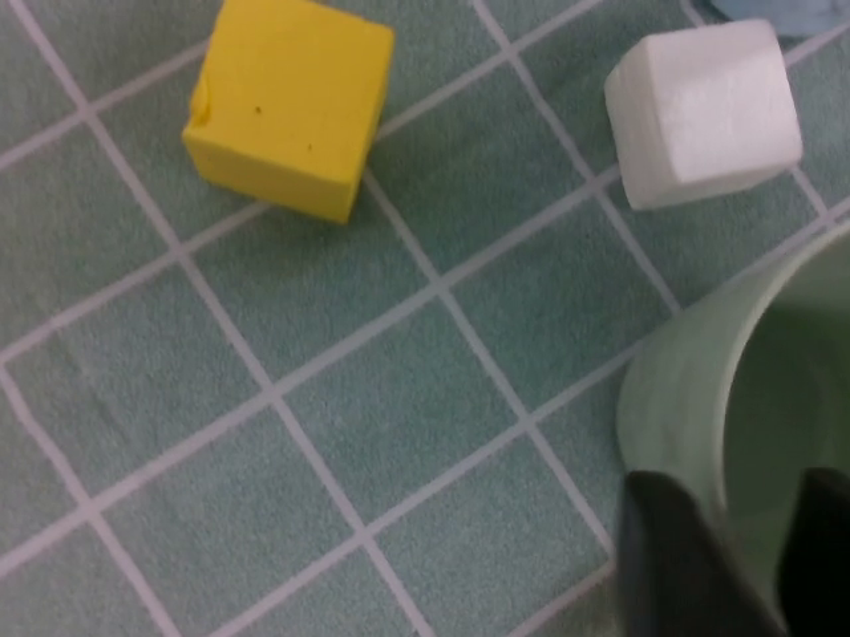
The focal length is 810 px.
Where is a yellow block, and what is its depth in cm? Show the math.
Location: (290, 92)
Endpoints: (201, 73), (374, 127)
Span in pixels = sqrt((374 - 201)^2 + (127 - 73)^2) = 181 px
True span: about 3.9 cm
Distance from the camera = focal length * true span / span in pixels = 810 * 3.9 / 181 = 17.5 cm
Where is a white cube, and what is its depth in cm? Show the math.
Location: (697, 98)
Endpoints: (684, 31), (720, 194)
Span in pixels = sqrt((720 - 684)^2 + (194 - 31)^2) = 167 px
True span: about 4.1 cm
Distance from the camera = focal length * true span / span in pixels = 810 * 4.1 / 167 = 19.9 cm
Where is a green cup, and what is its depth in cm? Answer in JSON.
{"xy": [721, 390], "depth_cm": 12.8}
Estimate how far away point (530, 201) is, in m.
0.218
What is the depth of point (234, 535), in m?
0.196
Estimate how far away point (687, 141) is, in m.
0.189
